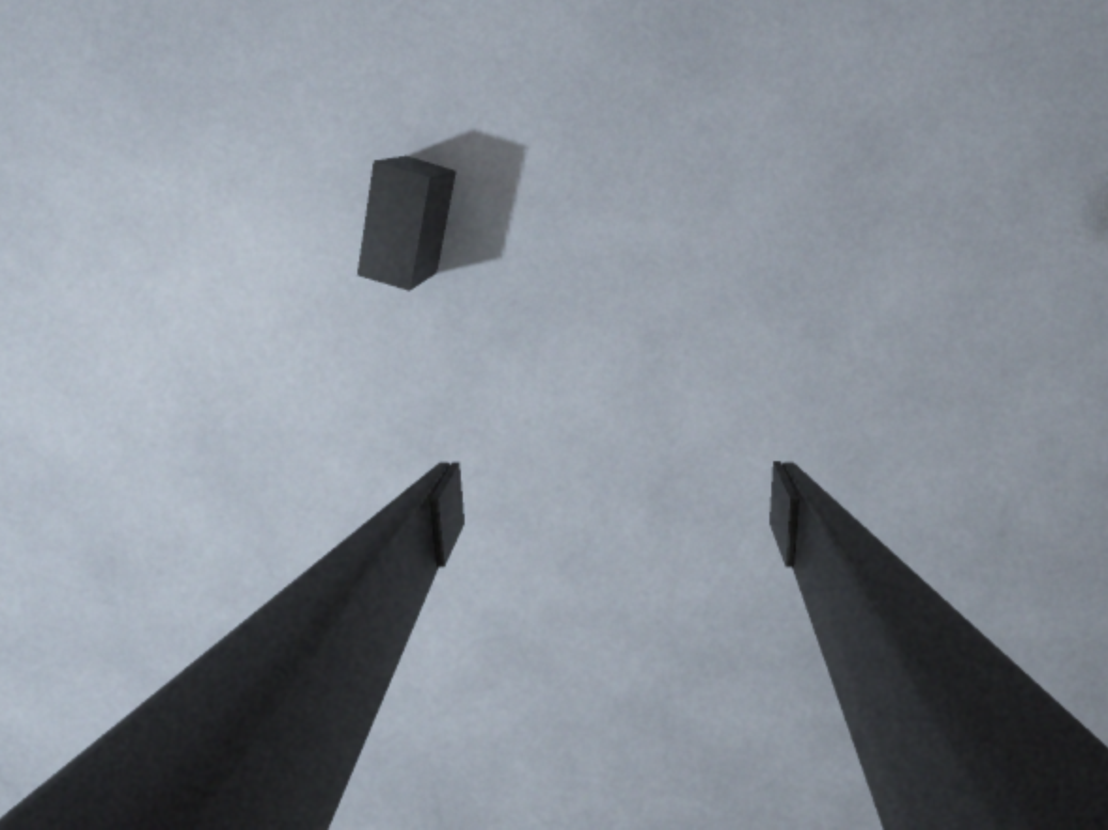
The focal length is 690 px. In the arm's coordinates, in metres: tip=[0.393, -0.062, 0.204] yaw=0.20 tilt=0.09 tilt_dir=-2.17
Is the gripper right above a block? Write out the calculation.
Block: pixel (405, 221)
Where the gripper would land: (646, 304)
Gap right in the image ≈ -0.091 m
Gap up in the image ≈ 0.040 m
Image right, in the arm's axes = (cos(yaw), sin(yaw)) = (cos(0.20), sin(0.20)) = (0.980, 0.199)
Image up, in the arm's axes = (-sin(yaw), cos(yaw)) = (-0.199, 0.980)
Move = gap right × image right + gap up × image up = -0.091 × (0.980, 0.199) + 0.040 × (-0.199, 0.980) = (-0.097, 0.021) m
Goal = tip + move = (0.393, -0.062) + (-0.097, 0.021) = (0.296, -0.041) m
Length of the move = √((-0.097)² + 0.021²) = 0.099 m
Lined up (within 0.02 m)? 0.099 ≥ 0.02, so no
